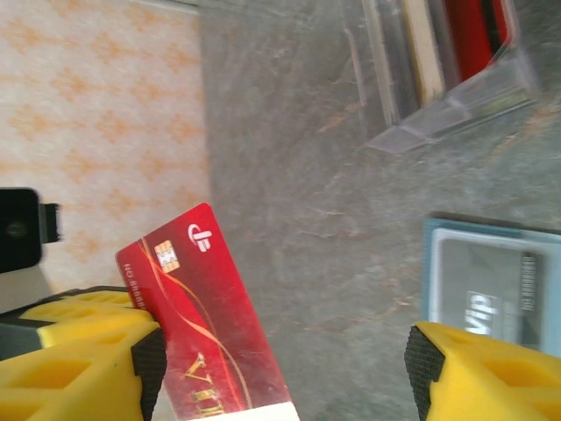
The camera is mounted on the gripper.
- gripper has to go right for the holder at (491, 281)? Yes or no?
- Yes.
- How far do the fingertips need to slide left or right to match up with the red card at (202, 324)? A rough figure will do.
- 30 millimeters left.
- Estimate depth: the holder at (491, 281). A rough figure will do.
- Around 184 millimeters.
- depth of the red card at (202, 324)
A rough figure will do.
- Around 122 millimeters.
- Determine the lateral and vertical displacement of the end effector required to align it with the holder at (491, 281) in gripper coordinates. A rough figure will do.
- 112 millimeters right, 44 millimeters down.
